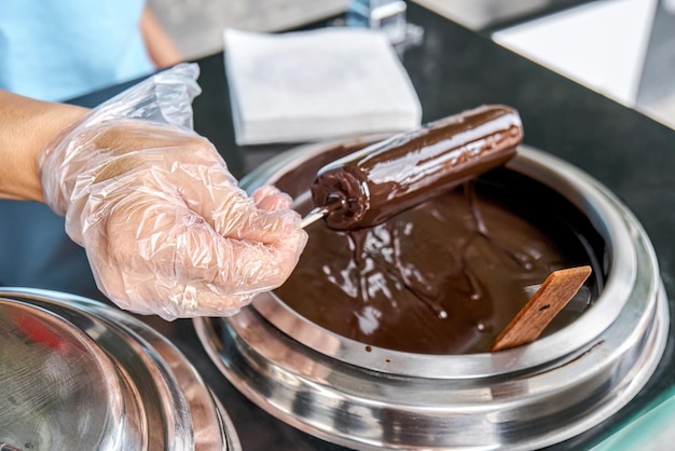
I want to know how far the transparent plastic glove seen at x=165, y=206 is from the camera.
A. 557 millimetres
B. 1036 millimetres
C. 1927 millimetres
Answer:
A
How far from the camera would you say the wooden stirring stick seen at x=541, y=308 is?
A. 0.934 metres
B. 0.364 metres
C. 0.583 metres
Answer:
C
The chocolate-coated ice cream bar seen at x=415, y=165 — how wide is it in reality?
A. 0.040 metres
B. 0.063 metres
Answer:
A
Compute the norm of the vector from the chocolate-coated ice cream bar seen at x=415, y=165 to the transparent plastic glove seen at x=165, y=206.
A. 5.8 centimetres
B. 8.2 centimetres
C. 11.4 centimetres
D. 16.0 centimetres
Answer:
D
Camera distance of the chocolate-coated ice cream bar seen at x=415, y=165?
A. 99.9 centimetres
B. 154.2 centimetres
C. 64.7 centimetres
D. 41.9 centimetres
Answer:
C
